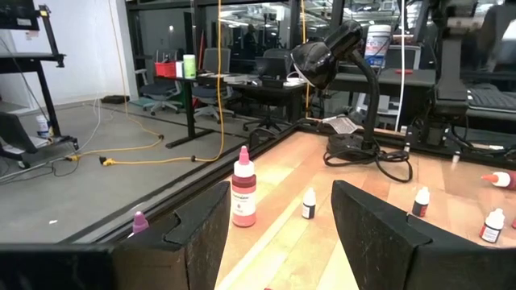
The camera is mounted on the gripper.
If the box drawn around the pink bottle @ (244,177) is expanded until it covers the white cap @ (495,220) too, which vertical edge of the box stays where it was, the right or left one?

left

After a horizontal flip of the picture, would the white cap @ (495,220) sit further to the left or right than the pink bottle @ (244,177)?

left

